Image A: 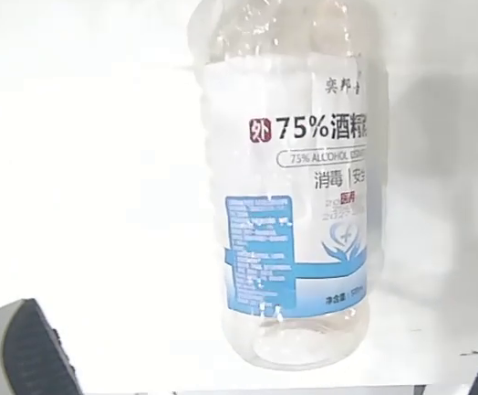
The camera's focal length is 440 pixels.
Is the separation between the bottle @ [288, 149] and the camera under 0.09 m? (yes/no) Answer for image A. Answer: No
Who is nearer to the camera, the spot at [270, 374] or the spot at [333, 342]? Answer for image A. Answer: The spot at [333, 342]
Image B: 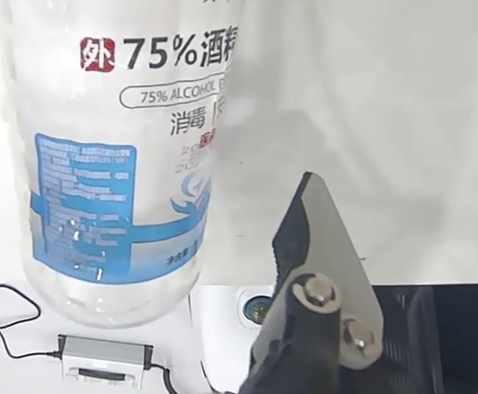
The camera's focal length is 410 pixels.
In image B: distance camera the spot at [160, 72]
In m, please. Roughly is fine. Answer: 0.09 m
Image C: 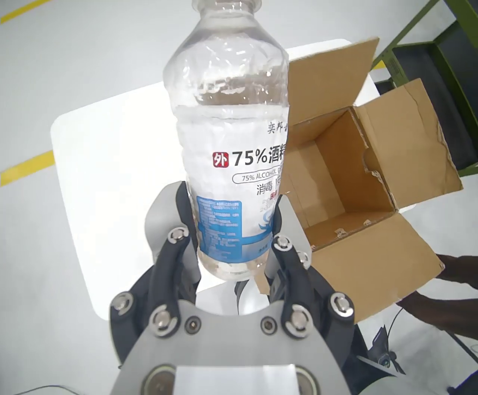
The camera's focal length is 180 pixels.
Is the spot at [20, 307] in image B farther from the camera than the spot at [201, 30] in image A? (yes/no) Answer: Yes
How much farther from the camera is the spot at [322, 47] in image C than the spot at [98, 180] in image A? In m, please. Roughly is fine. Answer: 0.29 m
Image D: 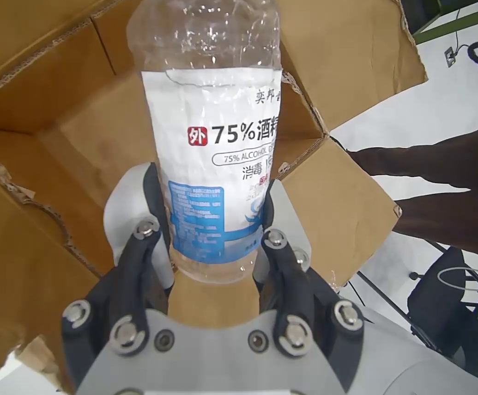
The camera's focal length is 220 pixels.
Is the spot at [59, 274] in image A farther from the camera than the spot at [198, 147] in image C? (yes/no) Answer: Yes
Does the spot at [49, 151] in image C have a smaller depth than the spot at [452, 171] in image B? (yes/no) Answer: No
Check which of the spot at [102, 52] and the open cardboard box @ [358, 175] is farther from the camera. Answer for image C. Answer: The spot at [102, 52]
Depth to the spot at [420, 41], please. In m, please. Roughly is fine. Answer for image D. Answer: 0.62 m
